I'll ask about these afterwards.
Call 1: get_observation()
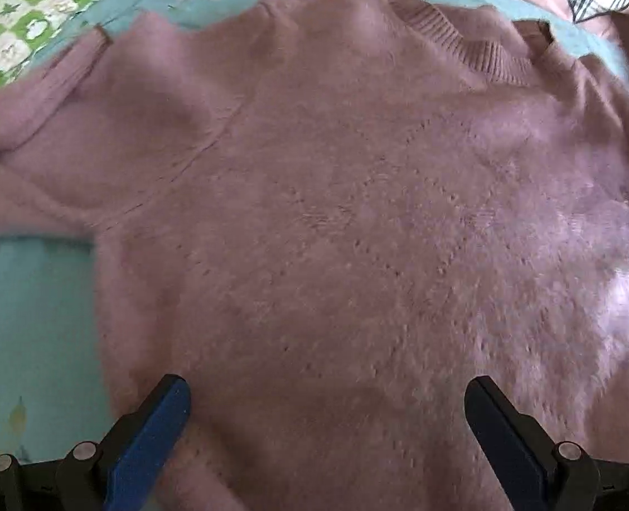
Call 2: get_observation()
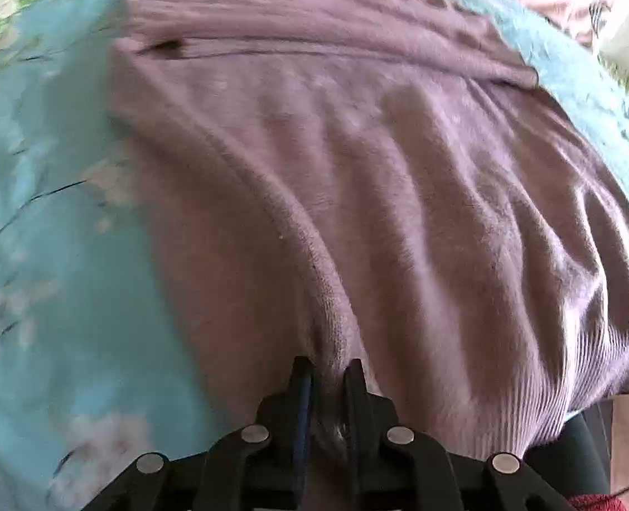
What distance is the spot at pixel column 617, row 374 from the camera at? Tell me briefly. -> Maybe 7.7 inches.
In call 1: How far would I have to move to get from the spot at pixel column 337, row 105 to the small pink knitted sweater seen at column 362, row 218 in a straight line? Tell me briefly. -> Around 3.1 inches, point to point.
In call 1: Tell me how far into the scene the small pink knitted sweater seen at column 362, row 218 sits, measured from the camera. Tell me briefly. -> It's about 6.2 inches away.
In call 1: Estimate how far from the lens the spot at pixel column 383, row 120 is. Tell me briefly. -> Its depth is about 7.4 inches.
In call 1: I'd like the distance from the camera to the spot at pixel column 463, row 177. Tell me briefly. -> Around 6.7 inches.
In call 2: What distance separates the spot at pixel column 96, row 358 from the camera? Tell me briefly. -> I'd say 5.5 inches.
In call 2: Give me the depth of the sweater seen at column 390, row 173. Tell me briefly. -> The depth is 7.8 inches.
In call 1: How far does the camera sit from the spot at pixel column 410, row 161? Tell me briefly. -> 6.8 inches or so.
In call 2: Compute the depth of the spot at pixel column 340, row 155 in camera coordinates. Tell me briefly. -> I'd say 8.0 inches.
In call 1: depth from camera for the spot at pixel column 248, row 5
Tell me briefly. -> Roughly 9.5 inches.
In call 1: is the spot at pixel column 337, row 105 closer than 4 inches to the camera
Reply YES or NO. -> NO
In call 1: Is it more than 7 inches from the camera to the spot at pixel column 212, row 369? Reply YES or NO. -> NO
